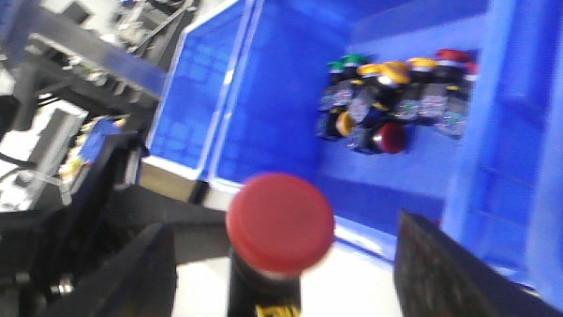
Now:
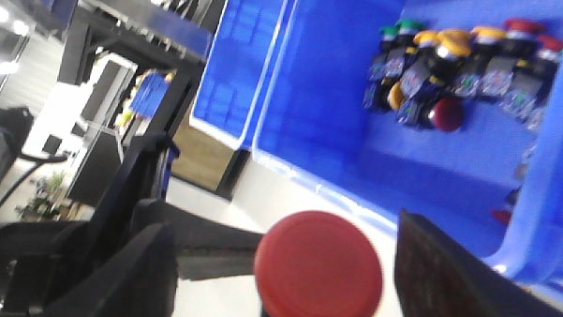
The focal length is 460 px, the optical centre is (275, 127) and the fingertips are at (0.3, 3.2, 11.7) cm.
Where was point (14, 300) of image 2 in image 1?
out of view
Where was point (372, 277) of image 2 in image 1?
[325, 221]
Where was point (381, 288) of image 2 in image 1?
[332, 230]
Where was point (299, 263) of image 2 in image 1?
[263, 213]
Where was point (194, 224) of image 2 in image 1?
[167, 204]
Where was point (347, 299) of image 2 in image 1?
[303, 239]
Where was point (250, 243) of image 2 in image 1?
[221, 218]
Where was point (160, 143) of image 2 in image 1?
[132, 141]
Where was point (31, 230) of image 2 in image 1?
[9, 217]
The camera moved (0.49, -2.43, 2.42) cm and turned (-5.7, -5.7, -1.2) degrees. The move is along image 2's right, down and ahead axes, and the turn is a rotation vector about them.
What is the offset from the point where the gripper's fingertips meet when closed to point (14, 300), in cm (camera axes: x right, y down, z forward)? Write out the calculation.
Match in image 1: out of view, so can't triangulate
Depth ~ 15.6 cm
Right of the camera ~ -8.7 cm
Down from the camera ~ 5.8 cm
From the fingertips = (right, down, depth) - fingertips = (-8.7, 5.8, 15.6) - (0.3, 3.2, 11.7) = (-9.0, 2.6, 3.9) cm
Is that point where the fingertips would close? no
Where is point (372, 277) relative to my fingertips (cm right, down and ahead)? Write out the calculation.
Match in image 1: (325, 221)
Lens distortion: small
Corrected for the turn = (325, 221) rotated by (5.7, 5.7, 1.2) degrees = (369, 177)
Shift in y = 177 - 277 = -100 px
Pixels from centre = 177 - 127 = 50 px
Depth = (focal length * move down - pixels from centre * move ahead) / shift = (460 * (-2.43) - 50 * 2.42) / (-100) = (-1117.8 - 121) / (-100) = -1238.8 / (-100) = 12.4 cm
Right of the camera = (x - centre x) * depth / focal length = (372 - 275) * 12.4 / 460 = 2.6 cm
Down from the camera = (y - centre y) * depth / focal length = (277 - 127) * 12.4 / 460 = 4.0 cm
From the fingertips = (right, down, depth) - fingertips = (2.6, 4.0, 12.4) - (0.3, 3.2, 11.7) = (2.3, 0.8, 0.7) cm
Is that point where the fingertips would close? maybe
